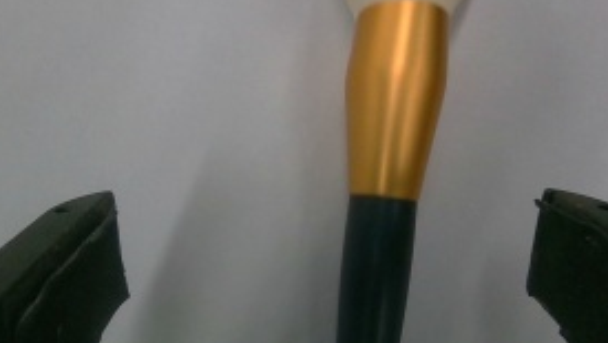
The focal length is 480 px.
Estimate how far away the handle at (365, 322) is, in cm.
11.2
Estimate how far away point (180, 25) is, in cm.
14.0
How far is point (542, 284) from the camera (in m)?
0.091
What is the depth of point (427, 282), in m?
0.131
